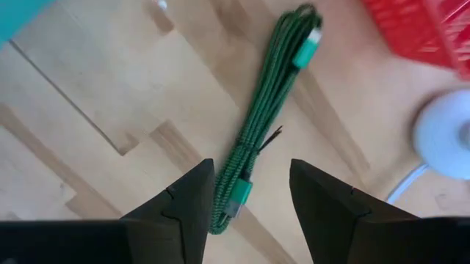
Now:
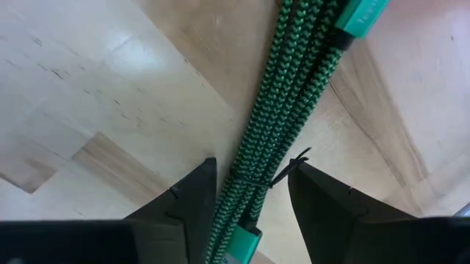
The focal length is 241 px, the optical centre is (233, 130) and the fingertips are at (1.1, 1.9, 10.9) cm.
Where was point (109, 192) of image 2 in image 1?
[165, 159]
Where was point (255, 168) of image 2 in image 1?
[250, 139]
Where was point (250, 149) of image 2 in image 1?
[248, 127]
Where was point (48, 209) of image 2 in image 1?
[129, 168]
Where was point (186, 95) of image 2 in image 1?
[216, 100]
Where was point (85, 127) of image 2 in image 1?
[161, 116]
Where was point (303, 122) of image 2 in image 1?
[278, 111]
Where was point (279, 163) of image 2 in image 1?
[264, 135]
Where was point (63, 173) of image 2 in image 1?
[143, 144]
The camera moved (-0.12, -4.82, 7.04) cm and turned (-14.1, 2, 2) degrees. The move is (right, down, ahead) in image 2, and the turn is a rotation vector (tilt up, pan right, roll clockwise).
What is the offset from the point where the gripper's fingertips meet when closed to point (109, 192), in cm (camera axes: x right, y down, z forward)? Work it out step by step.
Same point in image 1: (165, 159)
Lens distortion: small
With the camera's turn undone = (165, 159) rotated by (14.1, -2, -2) degrees = (156, 102)
Disparity in y = 102 − 192 = -90 px
Pixels from centre = 102 − 130 = -28 px
Depth = (focal length × move down − pixels from centre × move ahead) / disparity = (241 × (-4.82) − (-28) × 7.04) / (-90) = (-1161.62 − (-197.12)) / (-90) = -964.5 / (-90) = 10.7 cm
Right of the camera = (x − centre x) × depth / focal length = (109 − 233) × 10.7 / 241 = -5.5 cm
Down from the camera = (y − centre y) × depth / focal length = (192 − 130) × 10.7 / 241 = 2.8 cm
From the fingertips = (right, down, depth) − fingertips = (-5.5, 2.8, 10.7) − (1.1, 1.9, 10.9) = (-6.6, 0.9, -0.2) cm
Would the fingertips close on that exact spot? no
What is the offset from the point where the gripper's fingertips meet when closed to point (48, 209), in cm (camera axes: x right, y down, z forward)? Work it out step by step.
Same point in image 1: (129, 168)
Lens distortion: small
With the camera's turn undone = (129, 168) rotated by (14.1, -2, -2) degrees = (120, 112)
Disparity in y = 112 − 209 = -97 px
Pixels from centre = 112 − 130 = -18 px
Depth = (focal length × move down − pixels from centre × move ahead) / disparity = (241 × (-4.82) − (-18) × 7.04) / (-97) = (-1161.62 − (-126.72)) / (-97) = -1034.9 / (-97) = 10.7 cm
Right of the camera = (x − centre x) × depth / focal length = (48 − 233) × 10.7 / 241 = -8.2 cm
Down from the camera = (y − centre y) × depth / focal length = (209 − 130) × 10.7 / 241 = 3.5 cm
From the fingertips = (right, down, depth) − fingertips = (-8.2, 3.5, 10.7) − (1.1, 1.9, 10.9) = (-9.3, 1.6, -0.2) cm
Would the fingertips close on that exact spot? no
